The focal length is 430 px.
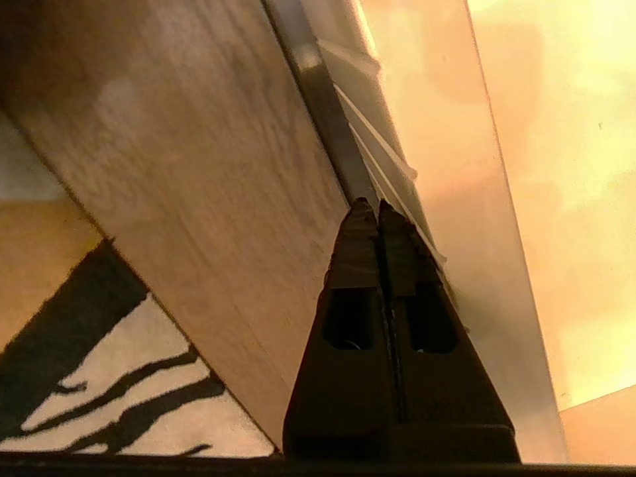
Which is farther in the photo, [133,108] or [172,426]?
[172,426]

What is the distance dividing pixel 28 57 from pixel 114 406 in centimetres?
45.3

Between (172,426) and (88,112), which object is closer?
(88,112)

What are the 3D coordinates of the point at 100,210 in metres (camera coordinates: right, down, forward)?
(-0.249, -0.033, 0.500)

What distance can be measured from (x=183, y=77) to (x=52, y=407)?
484 millimetres

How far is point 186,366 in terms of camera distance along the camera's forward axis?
0.602 m

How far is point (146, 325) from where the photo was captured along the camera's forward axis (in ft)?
1.866

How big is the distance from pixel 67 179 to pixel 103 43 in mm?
153

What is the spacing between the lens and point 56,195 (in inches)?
19.16

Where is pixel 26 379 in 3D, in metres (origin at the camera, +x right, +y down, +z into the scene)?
(-0.383, 0.186, 0.574)

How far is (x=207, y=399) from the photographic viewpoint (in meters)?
0.627

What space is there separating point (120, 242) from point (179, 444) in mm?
335

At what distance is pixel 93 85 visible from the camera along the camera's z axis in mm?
444

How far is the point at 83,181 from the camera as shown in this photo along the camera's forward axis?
484mm

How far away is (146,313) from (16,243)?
0.544ft

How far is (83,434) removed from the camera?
62.5cm

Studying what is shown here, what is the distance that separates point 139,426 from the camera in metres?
0.632

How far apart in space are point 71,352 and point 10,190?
8.71 inches

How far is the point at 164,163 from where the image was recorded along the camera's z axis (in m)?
0.484

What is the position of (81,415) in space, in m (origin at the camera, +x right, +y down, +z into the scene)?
(-0.332, 0.249, 0.611)
